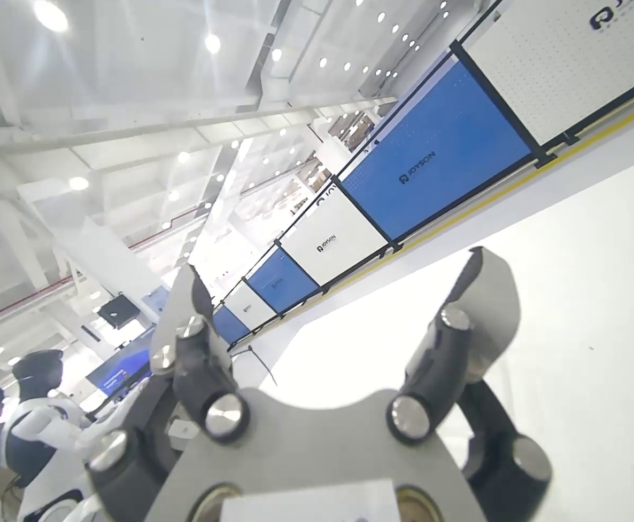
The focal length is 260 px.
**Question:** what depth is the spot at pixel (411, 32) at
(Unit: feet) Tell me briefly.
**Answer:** Maybe 17.0 ft.

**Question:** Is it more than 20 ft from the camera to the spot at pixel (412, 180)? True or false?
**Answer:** False.

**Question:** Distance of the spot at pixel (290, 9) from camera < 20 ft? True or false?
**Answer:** True.

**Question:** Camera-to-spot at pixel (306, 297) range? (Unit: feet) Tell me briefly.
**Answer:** Looks like 11.6 ft.

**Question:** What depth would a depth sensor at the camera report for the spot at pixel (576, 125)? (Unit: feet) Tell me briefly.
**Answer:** Close to 4.9 ft.

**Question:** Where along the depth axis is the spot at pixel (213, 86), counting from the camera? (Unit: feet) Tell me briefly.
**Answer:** Estimated at 14.0 ft.

